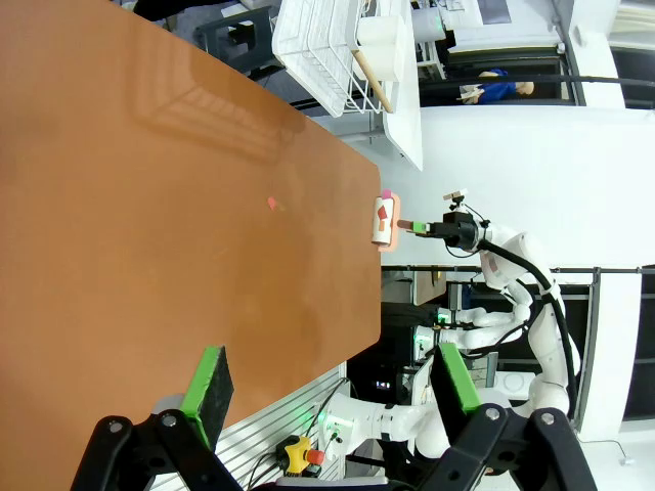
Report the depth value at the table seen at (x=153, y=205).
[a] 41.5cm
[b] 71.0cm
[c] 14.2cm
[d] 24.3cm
[a] 41.5cm
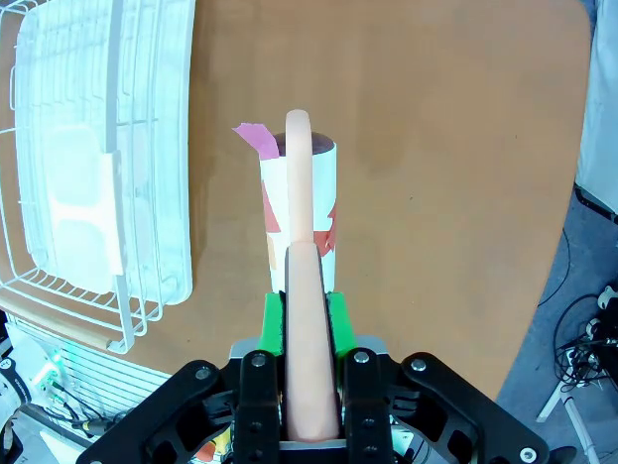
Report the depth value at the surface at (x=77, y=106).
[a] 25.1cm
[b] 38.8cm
[b] 38.8cm
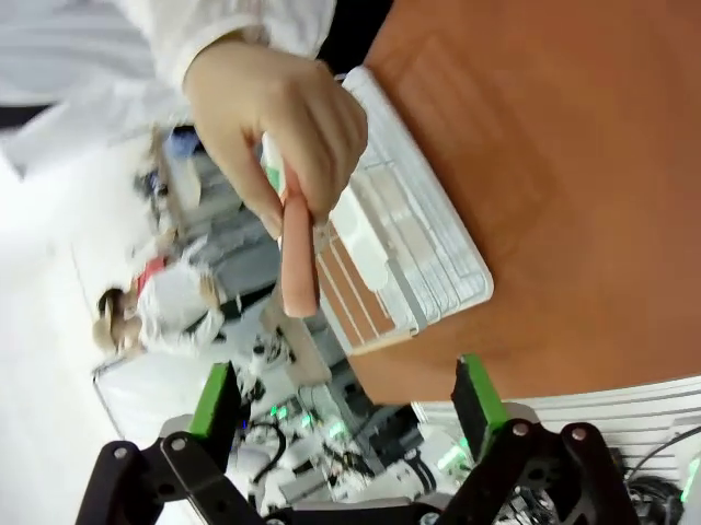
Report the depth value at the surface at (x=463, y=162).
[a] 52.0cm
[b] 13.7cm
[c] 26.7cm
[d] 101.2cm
[a] 52.0cm
